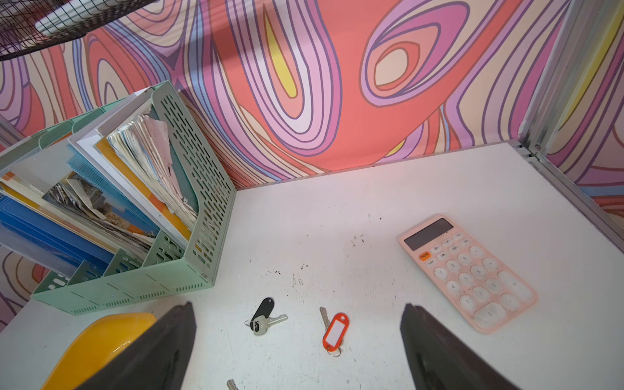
### Determine, in the wrist camera frame, whether the TCP must shift up or down to point straight at the orange-tagged key at pixel (332, 339).
Camera frame says down.

### which way to nudge the arm for the orange-tagged key at pixel (332, 339), left or right
Right, judging by the image.

### Straight-line distance, gripper fingertips to the pink calculator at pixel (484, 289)?
Looks like 0.301 m.

### What's the along-axis gap between the gripper tips and the mint green file organizer at pixel (176, 270)?
0.215 m or so.

### how far do the fingers have to go forward to get to the orange-tagged key at pixel (332, 339)
0.120 m in the pointing direction.

### How far to the side of the end effector does the mint green file organizer at pixel (176, 270) lie?
From here, 0.215 m left.

